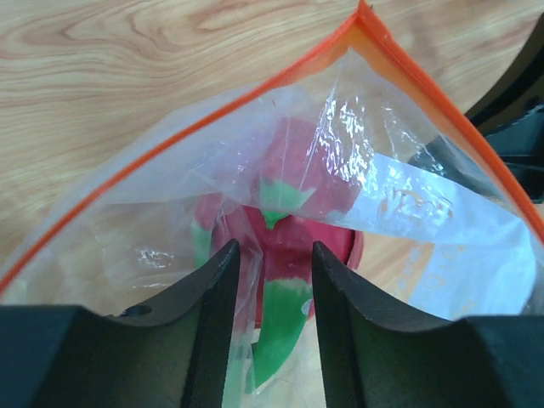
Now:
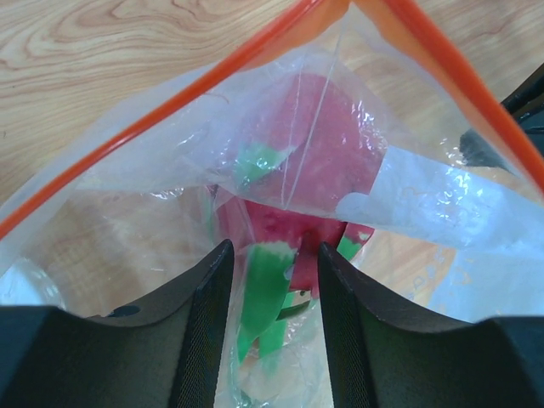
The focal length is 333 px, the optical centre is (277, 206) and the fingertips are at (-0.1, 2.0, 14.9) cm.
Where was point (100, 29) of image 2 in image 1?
[51, 48]
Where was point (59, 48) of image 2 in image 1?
[1, 64]
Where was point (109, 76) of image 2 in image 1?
[59, 99]
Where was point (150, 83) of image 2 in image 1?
[106, 110]
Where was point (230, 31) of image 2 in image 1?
[192, 63]
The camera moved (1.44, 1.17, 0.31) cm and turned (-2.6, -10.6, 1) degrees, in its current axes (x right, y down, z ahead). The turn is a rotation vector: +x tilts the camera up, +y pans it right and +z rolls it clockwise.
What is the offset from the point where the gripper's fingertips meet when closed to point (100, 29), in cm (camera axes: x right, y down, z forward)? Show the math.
Match in image 1: (51, 48)
Lens distortion: small
With the camera's turn undone = (51, 48) rotated by (2.6, 10.6, -1) degrees = (126, 49)
Disparity in x = 126 - 100 = 26 px
Pixels from centre = 126 - 277 = -151 px
Depth = (focal length * move right - pixels from centre * move ahead) / disparity = (333 * 1.44 - (-151) * 0.31) / 26 = (479.52 - (-46.81)) / 26 = 526.33 / 26 = 20.2 cm
Right of the camera ~ -10.9 cm
Down from the camera ~ -10.9 cm
From the fingertips = (right, down, depth) - fingertips = (-10.9, -10.9, 20.2) - (-0.1, 2.0, 14.9) = (-10.8, -12.9, 5.3) cm
Would closing now pinch that exact spot? no
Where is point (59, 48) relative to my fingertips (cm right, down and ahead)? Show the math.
Match in image 1: (1, 64)
Lens distortion: small
With the camera's turn undone = (1, 64) rotated by (2.6, 10.6, -1) degrees = (86, 68)
Disparity in x = 86 - 59 = 27 px
Pixels from centre = 86 - 277 = -191 px
Depth = (focal length * move right - pixels from centre * move ahead) / disparity = (333 * 1.44 - (-191) * 0.31) / 27 = (479.52 - (-59.21)) / 27 = 538.73 / 27 = 20.0 cm
Right of the camera ~ -13.3 cm
Down from the camera ~ -9.7 cm
From the fingertips = (right, down, depth) - fingertips = (-13.3, -9.7, 20.0) - (-0.1, 2.0, 14.9) = (-13.2, -11.7, 5.1) cm
Would closing now pinch that exact spot? no
